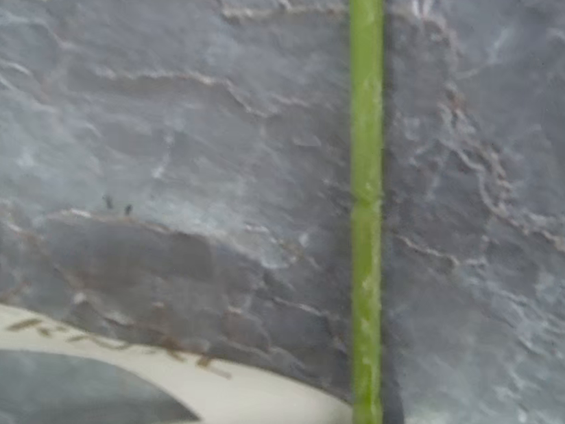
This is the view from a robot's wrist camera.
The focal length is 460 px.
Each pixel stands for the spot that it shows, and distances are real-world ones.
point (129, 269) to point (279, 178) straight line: 3.2cm
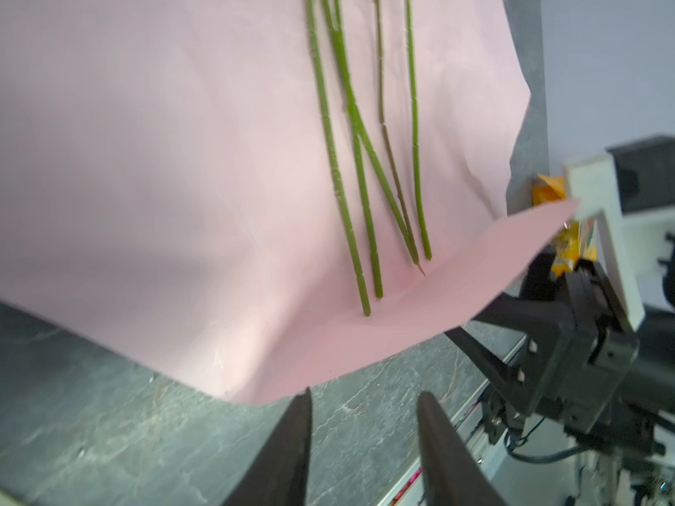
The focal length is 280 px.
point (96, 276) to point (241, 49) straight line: 13.2cm
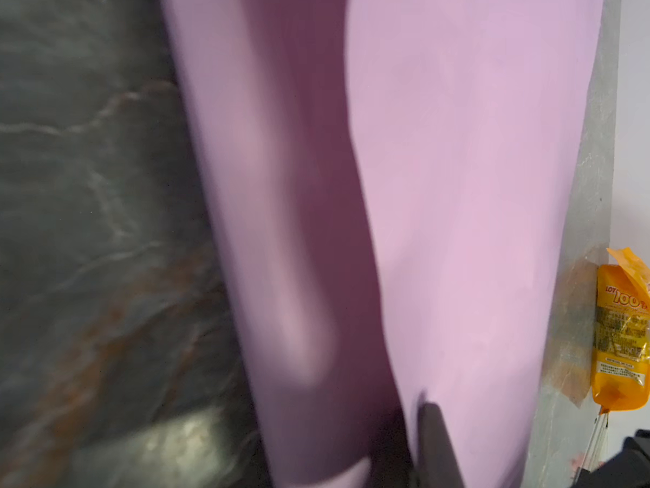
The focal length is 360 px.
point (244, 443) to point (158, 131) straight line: 6.1cm
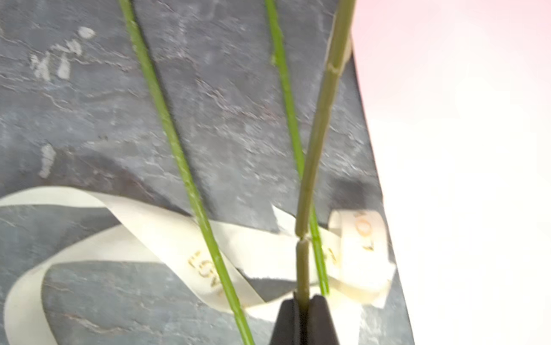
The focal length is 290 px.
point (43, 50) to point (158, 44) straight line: 5.7cm
